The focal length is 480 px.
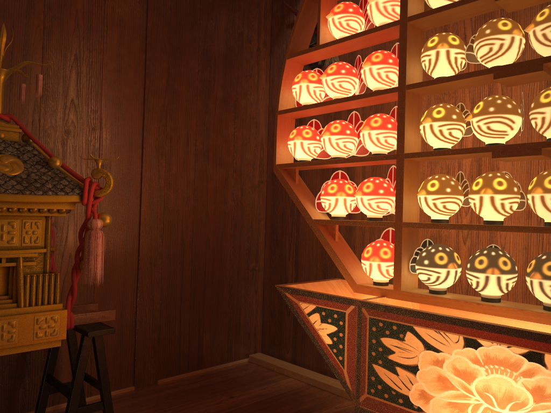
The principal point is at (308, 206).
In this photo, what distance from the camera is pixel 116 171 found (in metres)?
2.27

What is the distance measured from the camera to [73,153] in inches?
84.0

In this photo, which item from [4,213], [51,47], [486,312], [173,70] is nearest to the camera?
[486,312]

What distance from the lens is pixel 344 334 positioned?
1504 mm

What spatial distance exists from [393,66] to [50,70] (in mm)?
1485

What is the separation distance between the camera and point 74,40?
214cm

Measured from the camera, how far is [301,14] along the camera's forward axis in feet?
6.18

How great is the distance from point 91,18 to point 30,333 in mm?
1433

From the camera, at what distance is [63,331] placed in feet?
5.38

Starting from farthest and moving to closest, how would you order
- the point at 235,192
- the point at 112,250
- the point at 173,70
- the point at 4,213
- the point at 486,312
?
1. the point at 235,192
2. the point at 173,70
3. the point at 112,250
4. the point at 4,213
5. the point at 486,312

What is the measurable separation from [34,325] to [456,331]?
52.7 inches

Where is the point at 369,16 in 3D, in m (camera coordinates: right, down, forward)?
(0.21, -0.66, 1.66)

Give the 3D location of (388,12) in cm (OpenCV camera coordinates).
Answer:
(27, -65, 160)

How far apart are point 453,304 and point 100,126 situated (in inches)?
69.0

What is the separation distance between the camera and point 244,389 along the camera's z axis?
2.38m

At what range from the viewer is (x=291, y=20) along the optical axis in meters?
2.84

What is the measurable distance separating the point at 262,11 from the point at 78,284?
1888 millimetres

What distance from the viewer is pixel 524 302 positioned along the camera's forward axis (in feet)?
6.07

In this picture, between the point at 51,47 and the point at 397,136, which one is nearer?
the point at 397,136

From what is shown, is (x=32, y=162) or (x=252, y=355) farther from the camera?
(x=252, y=355)

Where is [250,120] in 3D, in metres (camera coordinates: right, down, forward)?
(-0.35, -0.52, 2.86)

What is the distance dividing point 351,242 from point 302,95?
898 millimetres

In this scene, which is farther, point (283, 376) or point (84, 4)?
point (283, 376)
